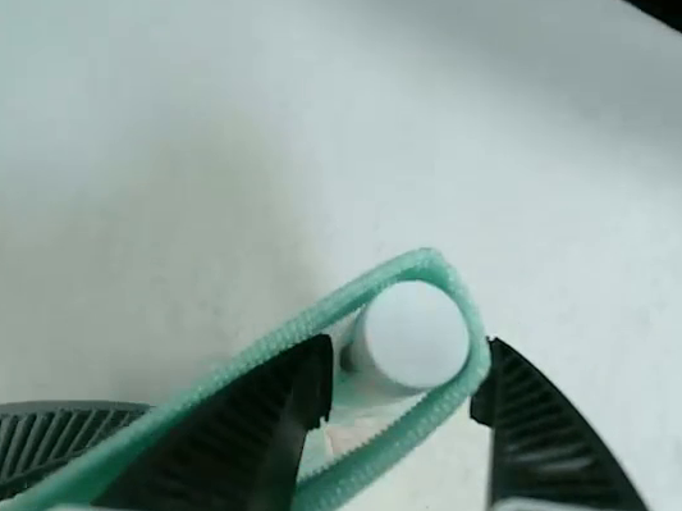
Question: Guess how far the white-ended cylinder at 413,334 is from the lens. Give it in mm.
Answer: Roughly 120 millimeters

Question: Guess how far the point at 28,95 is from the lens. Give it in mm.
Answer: Roughly 346 millimeters

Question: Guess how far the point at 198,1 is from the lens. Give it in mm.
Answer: Roughly 366 millimeters

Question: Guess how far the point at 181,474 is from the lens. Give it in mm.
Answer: Roughly 90 millimeters

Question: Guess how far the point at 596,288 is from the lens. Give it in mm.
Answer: Roughly 319 millimeters

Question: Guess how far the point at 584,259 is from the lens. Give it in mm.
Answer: Roughly 324 millimeters

